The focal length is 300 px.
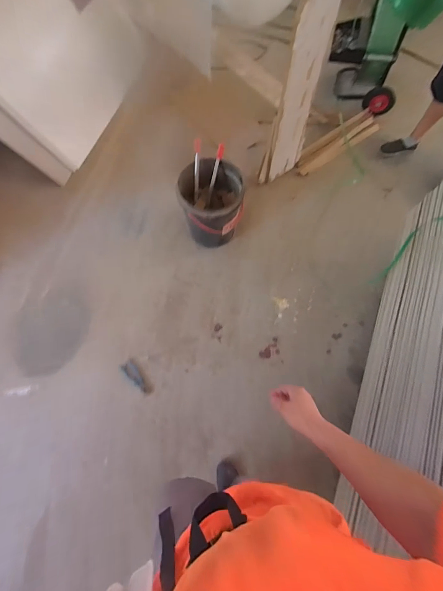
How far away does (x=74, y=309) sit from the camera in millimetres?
1622

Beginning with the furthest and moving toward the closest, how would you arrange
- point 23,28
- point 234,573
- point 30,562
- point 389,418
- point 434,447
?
1. point 23,28
2. point 30,562
3. point 389,418
4. point 434,447
5. point 234,573

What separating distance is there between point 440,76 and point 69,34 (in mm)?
2307

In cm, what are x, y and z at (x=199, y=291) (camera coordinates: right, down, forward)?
(-11.8, -2.7, 164.4)

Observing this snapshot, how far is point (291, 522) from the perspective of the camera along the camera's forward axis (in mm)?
414

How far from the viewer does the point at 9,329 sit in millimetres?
1561

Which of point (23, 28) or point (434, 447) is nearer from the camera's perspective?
point (434, 447)

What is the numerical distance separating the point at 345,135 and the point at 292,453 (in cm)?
202.3

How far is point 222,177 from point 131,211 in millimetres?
610

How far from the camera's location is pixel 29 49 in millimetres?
1757

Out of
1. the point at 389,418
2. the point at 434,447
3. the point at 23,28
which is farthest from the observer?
the point at 23,28

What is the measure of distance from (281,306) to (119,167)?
1.37m

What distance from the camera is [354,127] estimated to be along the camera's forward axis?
2101mm

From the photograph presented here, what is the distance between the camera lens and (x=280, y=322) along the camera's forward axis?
63.90 inches

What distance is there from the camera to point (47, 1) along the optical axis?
174.6 centimetres

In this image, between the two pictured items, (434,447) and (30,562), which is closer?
(434,447)

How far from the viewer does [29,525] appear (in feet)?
4.25

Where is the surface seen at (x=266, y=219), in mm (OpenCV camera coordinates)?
(277, -476, 1857)

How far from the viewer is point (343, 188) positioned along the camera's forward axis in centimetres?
196.2

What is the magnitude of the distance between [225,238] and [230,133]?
78.1 cm

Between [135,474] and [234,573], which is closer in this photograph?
[234,573]

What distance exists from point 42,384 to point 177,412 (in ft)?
2.21

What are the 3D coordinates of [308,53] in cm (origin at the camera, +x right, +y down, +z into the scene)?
(37.2, -104.0, 125.9)
